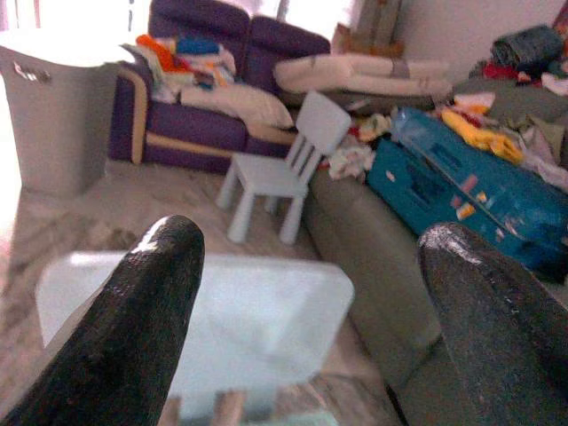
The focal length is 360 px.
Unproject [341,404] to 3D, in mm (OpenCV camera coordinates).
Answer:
(162, 569, 1057)

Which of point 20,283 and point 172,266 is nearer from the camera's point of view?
point 172,266

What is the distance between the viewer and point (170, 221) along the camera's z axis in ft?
0.311

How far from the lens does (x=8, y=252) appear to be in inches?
45.85

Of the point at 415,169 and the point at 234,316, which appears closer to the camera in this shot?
the point at 234,316

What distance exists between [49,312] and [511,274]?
0.440 m

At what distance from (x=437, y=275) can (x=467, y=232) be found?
13 millimetres

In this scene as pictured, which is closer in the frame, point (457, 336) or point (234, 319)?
point (457, 336)

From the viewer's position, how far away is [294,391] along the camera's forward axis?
1.049 meters

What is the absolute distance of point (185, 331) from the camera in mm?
90

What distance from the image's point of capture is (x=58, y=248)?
124.0 cm

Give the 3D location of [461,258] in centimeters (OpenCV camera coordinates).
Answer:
(4.0, 1.1, 8.2)

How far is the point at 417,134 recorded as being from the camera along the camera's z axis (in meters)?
1.156

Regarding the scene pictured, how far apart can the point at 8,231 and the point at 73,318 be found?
4.913 feet

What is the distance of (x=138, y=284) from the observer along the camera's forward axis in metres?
0.067

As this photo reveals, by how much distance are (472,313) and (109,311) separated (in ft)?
0.233

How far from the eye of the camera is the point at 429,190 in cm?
107.2

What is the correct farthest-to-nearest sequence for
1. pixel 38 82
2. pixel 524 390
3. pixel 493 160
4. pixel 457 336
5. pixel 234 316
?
pixel 38 82 > pixel 493 160 > pixel 234 316 > pixel 457 336 > pixel 524 390

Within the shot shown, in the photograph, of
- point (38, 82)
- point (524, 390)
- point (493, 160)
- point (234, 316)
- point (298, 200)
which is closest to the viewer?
point (524, 390)

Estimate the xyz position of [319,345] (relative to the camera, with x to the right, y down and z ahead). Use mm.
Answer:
(50, 200, 535)

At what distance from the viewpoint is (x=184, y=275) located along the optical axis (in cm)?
8.4

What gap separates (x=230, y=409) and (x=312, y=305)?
20.9cm

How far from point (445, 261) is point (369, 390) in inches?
47.19
